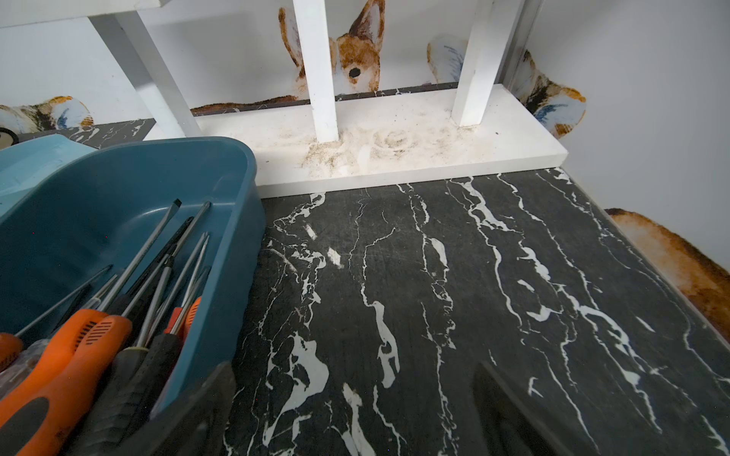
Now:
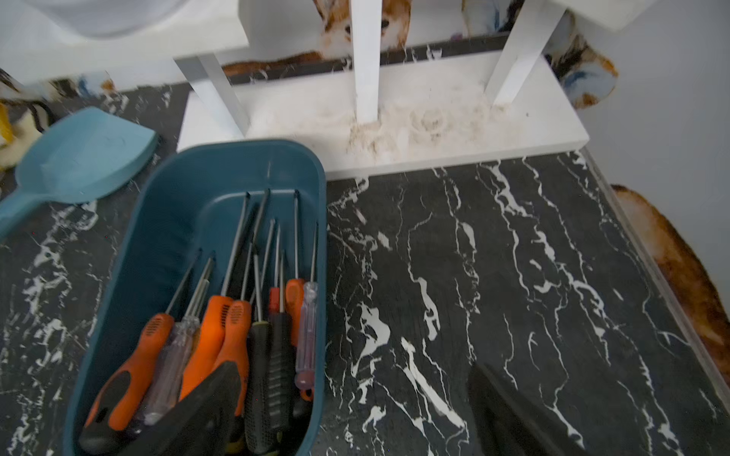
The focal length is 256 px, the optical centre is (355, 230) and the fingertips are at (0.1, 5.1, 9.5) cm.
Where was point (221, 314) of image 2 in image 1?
[79, 334]
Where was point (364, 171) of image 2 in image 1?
[319, 185]
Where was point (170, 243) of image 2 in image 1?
[69, 254]
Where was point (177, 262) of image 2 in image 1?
[71, 277]
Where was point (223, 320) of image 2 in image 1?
[78, 341]
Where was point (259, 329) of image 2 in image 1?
[128, 356]
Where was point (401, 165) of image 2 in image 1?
[360, 178]
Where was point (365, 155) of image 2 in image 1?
[322, 169]
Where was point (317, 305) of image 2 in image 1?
[215, 324]
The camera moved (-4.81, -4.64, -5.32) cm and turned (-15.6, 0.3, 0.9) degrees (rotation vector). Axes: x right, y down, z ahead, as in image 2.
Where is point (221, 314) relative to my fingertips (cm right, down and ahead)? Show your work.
Same point in image 1: (79, 334)
Lens distortion: small
Without the rotation = (79, 334) rotated by (15.6, -0.3, -0.9) degrees = (97, 263)
Shift in x = 97 - 221 = -124 px
Pixels from centre = 97 - 355 = -258 px
Depth = (focal length * move right - pixels from centre * move ahead) / shift = (256 * (-4.81) - (-258) * (-5.32)) / (-124) = (-1231.36 - 1372.56) / (-124) = -2603.92 / (-124) = 21.0 cm
Right of the camera ~ -11.0 cm
Down from the camera ~ 6.4 cm
From the fingertips = (right, down, depth) - fingertips = (-11.0, 6.4, 21.0) - (0.1, 5.1, 9.5) = (-11.1, 1.3, 11.5) cm
Would closing now pinch that exact spot? no
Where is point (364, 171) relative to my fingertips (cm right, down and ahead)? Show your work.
Same point in image 1: (319, 185)
Lens distortion: small
Without the rotation = (319, 185) rotated by (15.6, -0.3, -0.9) degrees = (313, 108)
Shift in y = 108 - 171 = -63 px
Pixels from centre = 108 - 230 = -122 px
Depth = (focal length * move down - pixels from centre * move ahead) / shift = (256 * (-4.64) - (-122) * (-5.32)) / (-63) = (-1187.84 - 649.04) / (-63) = -1836.88 / (-63) = 29.2 cm
Right of the camera ~ 1.0 cm
Down from the camera ~ -6.4 cm
From the fingertips = (right, down, depth) - fingertips = (1.0, -6.4, 29.2) - (0.1, 5.1, 9.5) = (0.9, -11.5, 19.7) cm
Would closing now pinch that exact spot? no
